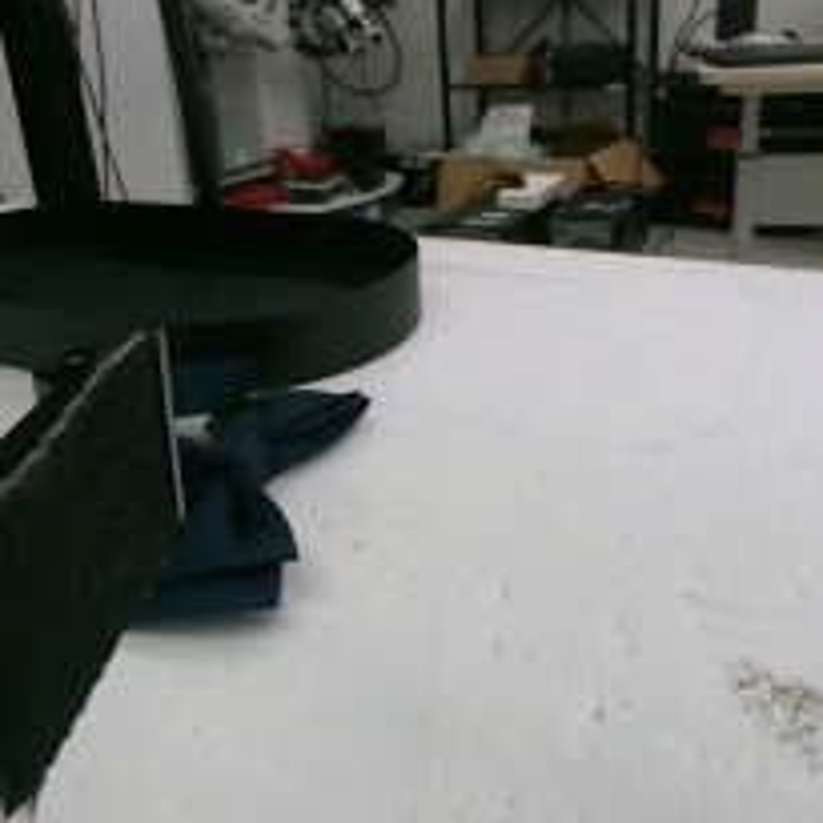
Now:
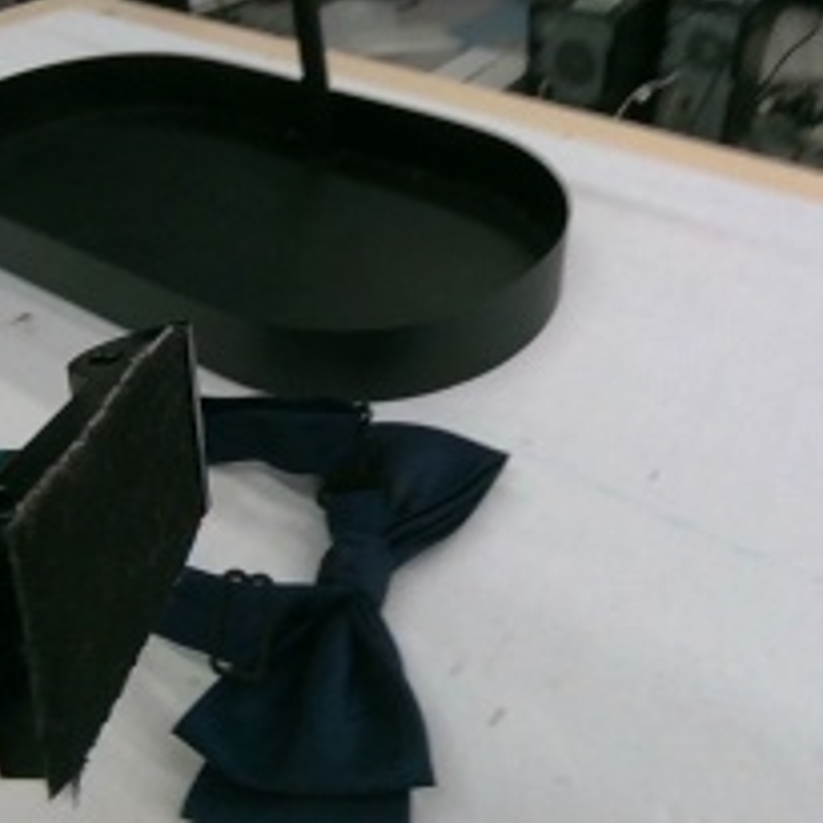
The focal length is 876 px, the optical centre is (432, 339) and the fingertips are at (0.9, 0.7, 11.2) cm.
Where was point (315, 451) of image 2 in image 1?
[206, 393]
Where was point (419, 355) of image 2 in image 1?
[298, 351]
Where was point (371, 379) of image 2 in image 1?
[261, 372]
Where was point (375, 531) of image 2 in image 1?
[254, 431]
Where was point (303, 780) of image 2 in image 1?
[183, 564]
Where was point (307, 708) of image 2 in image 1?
[189, 530]
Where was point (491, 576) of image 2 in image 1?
[355, 475]
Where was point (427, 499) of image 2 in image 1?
[300, 413]
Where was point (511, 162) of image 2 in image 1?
[375, 237]
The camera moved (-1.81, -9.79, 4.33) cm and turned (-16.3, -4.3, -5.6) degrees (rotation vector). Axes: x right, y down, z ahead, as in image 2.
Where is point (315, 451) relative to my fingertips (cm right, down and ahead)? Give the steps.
Same point in image 1: (206, 393)
Lens distortion: small
With the camera's turn undone = (206, 393) rotated by (16.3, 4.3, 5.6) degrees = (278, 122)
Shift in y = 122 - 451 = -329 px
Pixels from centre = 122 - 339 = -217 px
Depth = (focal length · move down - pixels from centre · move ahead) / shift = (876 · (-9.79) - (-217) · 4.33) / (-329) = (-8576.04 - (-939.61)) / (-329) = -7636.43 / (-329) = 23.2 cm
Right of the camera = (x - centre x) · depth / focal length = (315 - 432) · 23.2 / 876 = -3.1 cm
Down from the camera = (y - centre y) · depth / focal length = (451 - 339) · 23.2 / 876 = 3.0 cm
Offset = (right, down, depth) - fingertips = (-3.1, 3.0, 23.2) - (0.9, 0.7, 11.2) = (-4.0, 2.3, 12.0) cm
Between the fingers? no
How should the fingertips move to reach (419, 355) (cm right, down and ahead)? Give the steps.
Same point in image 1: (298, 351)
Lens distortion: small
With the camera's turn undone = (298, 351) rotated by (16.3, 4.3, 5.6) degrees = (373, 87)
Shift in y = 87 - 355 = -268 px
Pixels from centre = 87 - 339 = -252 px
Depth = (focal length · move down - pixels from centre · move ahead) / shift = (876 · (-9.79) - (-252) · 4.33) / (-268) = (-8576.04 - (-1091.16)) / (-268) = -7484.88 / (-268) = 27.9 cm
Right of the camera = (x - centre x) · depth / focal length = (419 - 432) · 27.9 / 876 = -0.4 cm
Down from the camera = (y - centre y) · depth / focal length = (355 - 339) · 27.9 / 876 = 0.5 cm
Offset = (right, down, depth) - fingertips = (-0.4, 0.5, 27.9) - (0.9, 0.7, 11.2) = (-1.3, -0.2, 16.7) cm
Between the fingers? no
